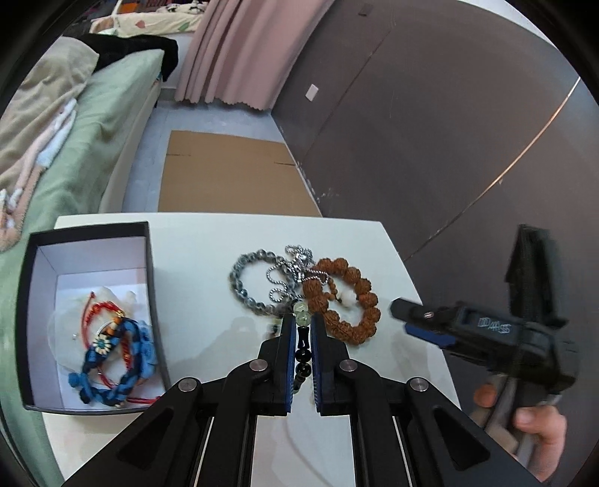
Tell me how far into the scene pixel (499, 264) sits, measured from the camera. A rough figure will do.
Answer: 419 millimetres
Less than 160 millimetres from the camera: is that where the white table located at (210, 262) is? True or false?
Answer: False
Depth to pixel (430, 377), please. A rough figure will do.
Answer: 229 millimetres
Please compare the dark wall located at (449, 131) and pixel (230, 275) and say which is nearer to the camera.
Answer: Pixel (230, 275)
